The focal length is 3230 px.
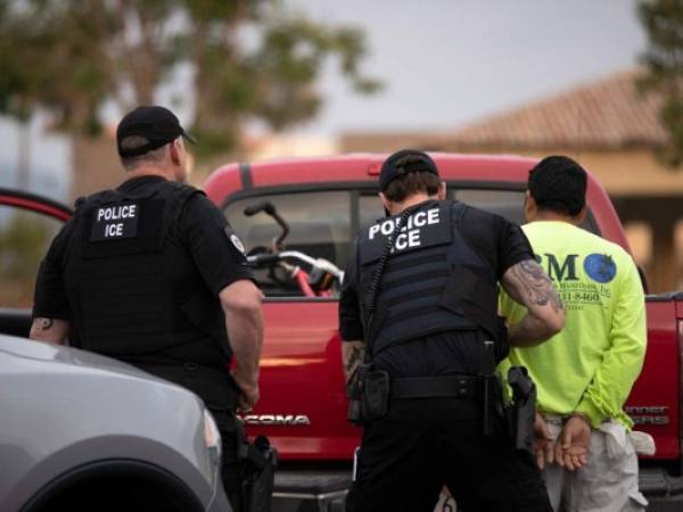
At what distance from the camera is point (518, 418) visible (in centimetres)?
977

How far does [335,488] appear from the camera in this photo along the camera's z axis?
11375 mm

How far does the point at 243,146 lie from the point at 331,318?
59706mm

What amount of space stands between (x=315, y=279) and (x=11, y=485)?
4.68 meters

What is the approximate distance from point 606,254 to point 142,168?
1.60 m

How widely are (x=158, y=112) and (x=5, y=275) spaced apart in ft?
172

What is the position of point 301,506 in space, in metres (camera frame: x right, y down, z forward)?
(-0.14, 0.88, 11.27)

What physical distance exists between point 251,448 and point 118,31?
53.0m

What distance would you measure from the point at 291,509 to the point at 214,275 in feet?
5.33

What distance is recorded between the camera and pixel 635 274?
10.8 meters

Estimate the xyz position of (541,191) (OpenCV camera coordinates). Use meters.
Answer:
(0.68, -0.22, 10.92)

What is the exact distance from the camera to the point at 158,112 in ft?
34.4

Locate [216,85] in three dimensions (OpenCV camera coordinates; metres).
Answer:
(-2.41, -3.30, 62.47)

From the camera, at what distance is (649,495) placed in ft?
37.4

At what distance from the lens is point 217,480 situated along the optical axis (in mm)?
9352

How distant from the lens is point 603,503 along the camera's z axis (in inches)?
421

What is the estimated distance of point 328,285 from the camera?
43.2 ft

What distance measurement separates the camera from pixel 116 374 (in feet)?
29.7
